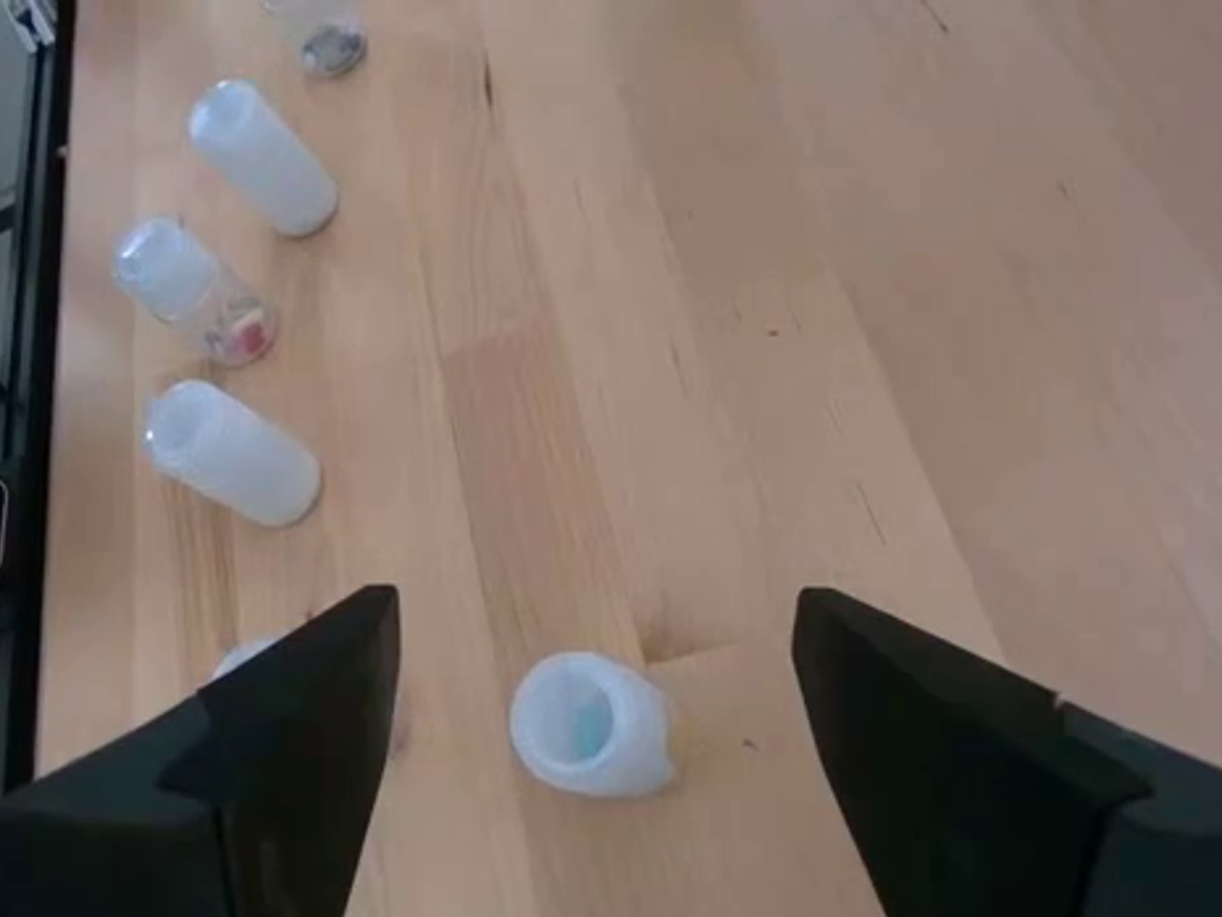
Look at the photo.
- Estimate the physical length of the vial at pixel x=190, y=290 from the picture.
- Roughly 0.067 m.
- Edge to edge, how wide is the vial at pixel x=190, y=290?
- 0.030 m, roughly.
- Depth of the vial at pixel x=190, y=290 from the viewer?
- 0.315 m from the camera.
